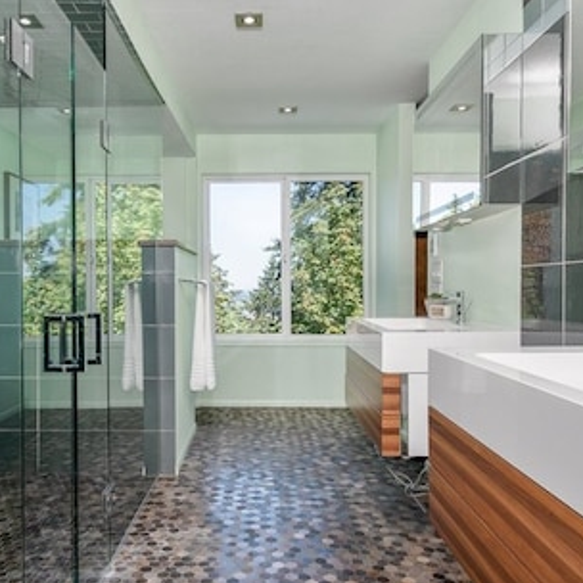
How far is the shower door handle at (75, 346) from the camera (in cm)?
186.5
